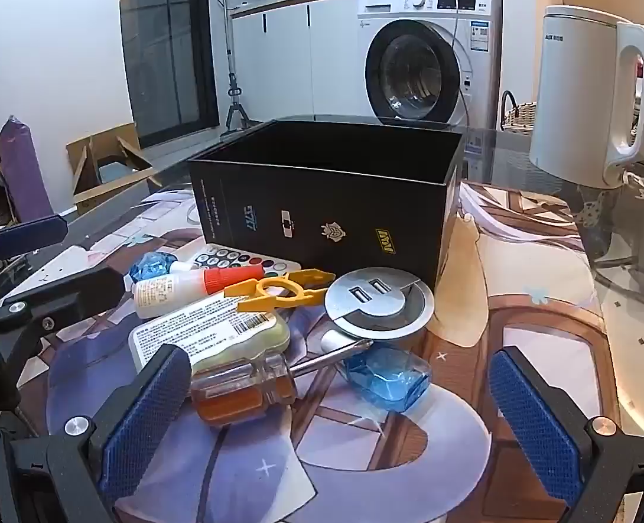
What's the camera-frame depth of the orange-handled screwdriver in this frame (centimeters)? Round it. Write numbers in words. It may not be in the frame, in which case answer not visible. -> fourteen centimetres
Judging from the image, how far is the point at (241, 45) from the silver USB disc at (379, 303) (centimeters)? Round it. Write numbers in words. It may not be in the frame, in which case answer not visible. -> two hundred thirty-nine centimetres
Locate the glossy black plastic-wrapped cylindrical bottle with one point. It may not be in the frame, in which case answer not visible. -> not visible
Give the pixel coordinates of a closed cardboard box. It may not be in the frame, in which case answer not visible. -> not visible
